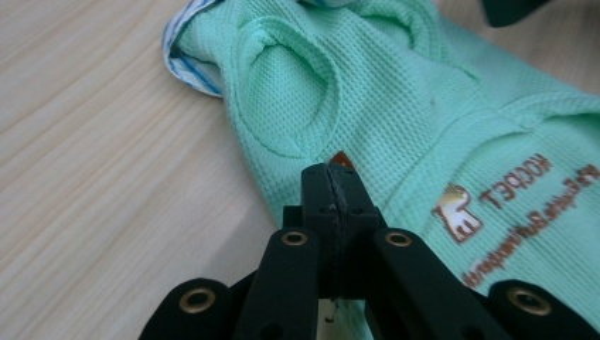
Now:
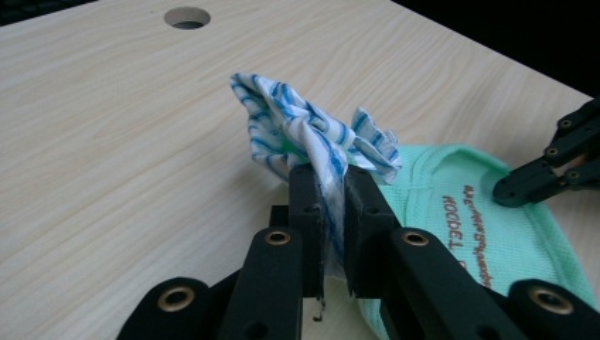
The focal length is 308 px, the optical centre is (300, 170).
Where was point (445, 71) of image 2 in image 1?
out of view
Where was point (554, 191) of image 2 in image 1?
moved
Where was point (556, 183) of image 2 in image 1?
moved
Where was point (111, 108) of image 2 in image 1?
out of view
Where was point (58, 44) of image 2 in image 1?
out of view
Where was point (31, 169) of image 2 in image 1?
out of view
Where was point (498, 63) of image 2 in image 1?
out of view
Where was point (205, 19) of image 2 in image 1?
out of view
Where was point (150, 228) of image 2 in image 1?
[31, 206]
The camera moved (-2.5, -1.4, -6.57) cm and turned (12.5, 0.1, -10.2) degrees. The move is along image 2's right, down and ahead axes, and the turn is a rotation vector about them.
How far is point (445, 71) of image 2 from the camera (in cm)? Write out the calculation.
Same point in image 1: out of view, so can't triangulate
Depth ≈ 34.2 cm
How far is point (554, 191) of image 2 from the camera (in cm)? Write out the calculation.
Same point in image 1: it moved, so can't triangulate
Depth ≈ 21.3 cm
